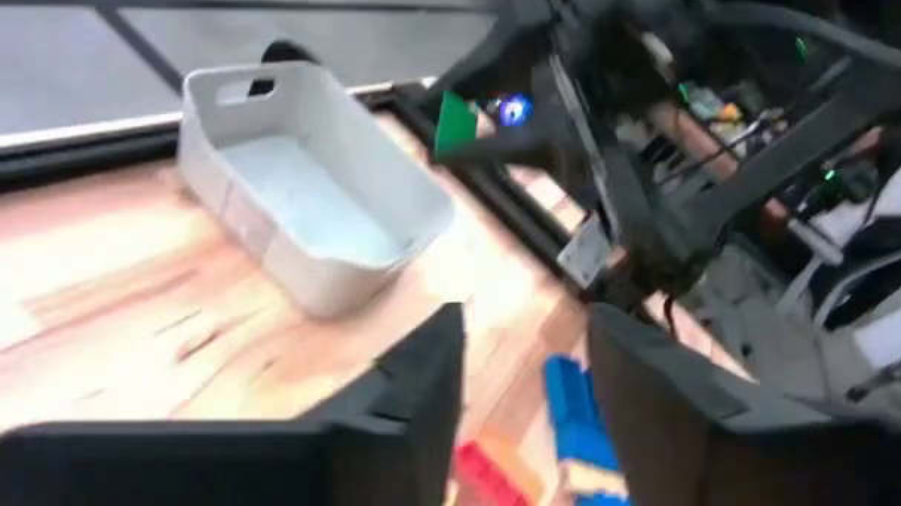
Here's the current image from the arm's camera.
**how far to the green block near <456, 129> from the fingertips**
16.7 cm

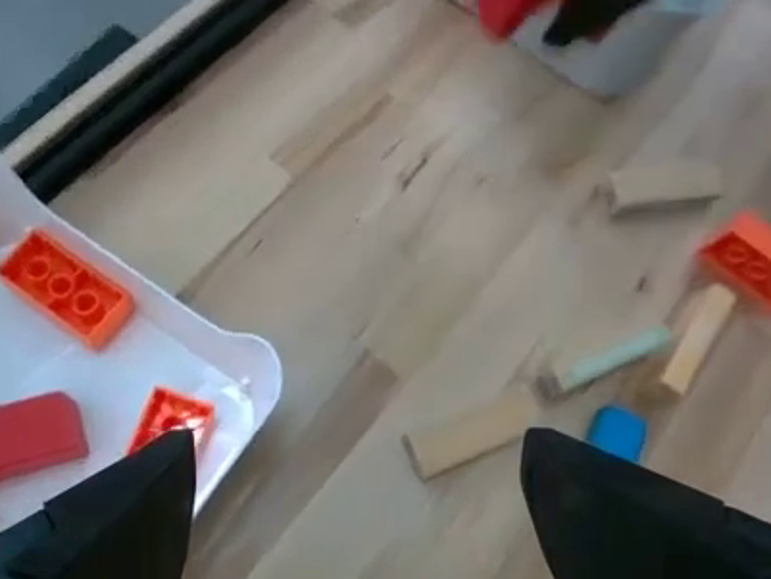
**how far to the orange bar near <752, 256> from the fingertips**
38.6 cm

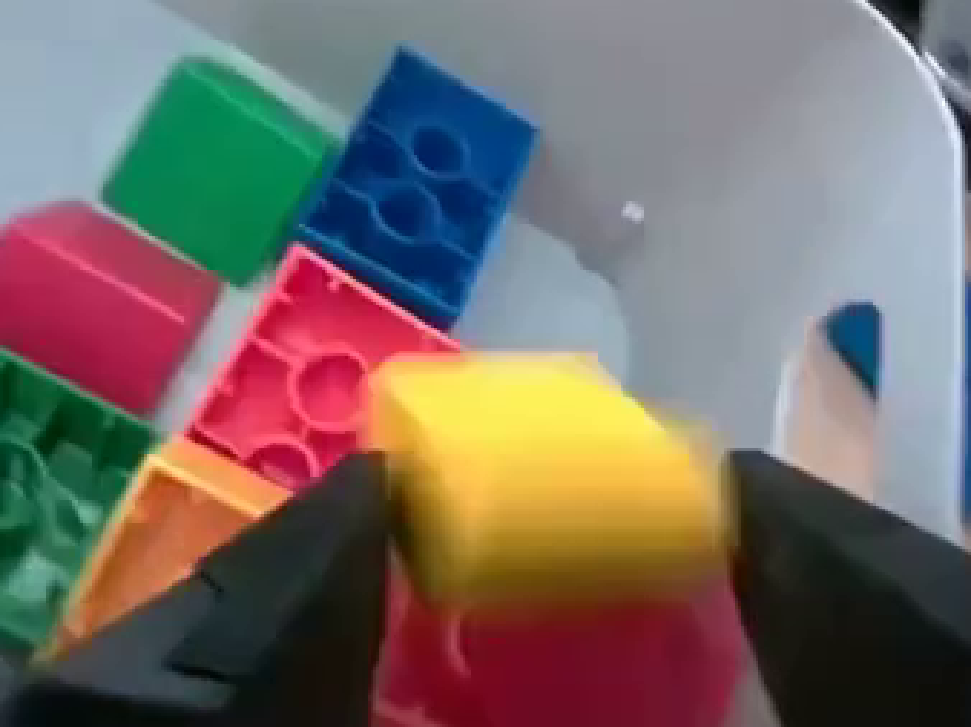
**how far to the red block near <93, 300> from the fingertips**
7.6 cm

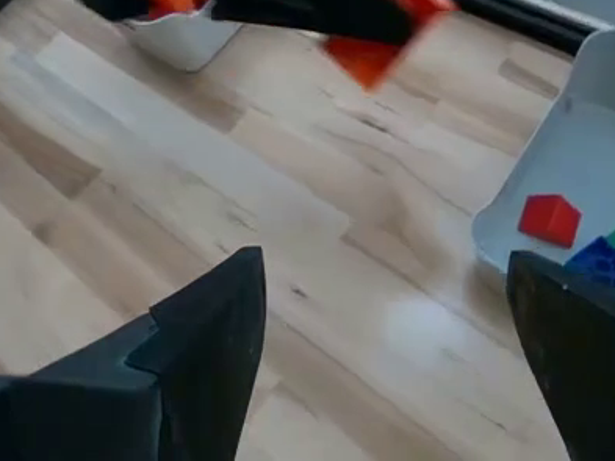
**how far to the blue block near <598, 260> from the fingertips**
28.8 cm

